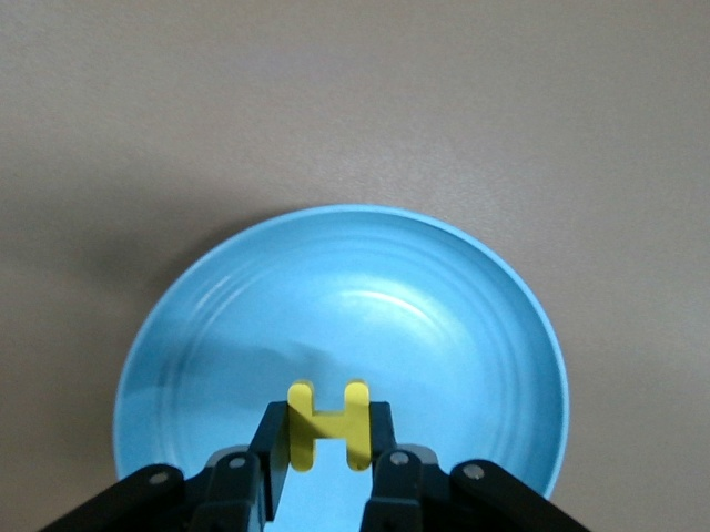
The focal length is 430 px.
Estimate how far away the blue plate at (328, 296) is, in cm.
18.2
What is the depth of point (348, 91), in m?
0.190
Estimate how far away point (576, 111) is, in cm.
20.4
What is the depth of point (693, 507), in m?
0.239
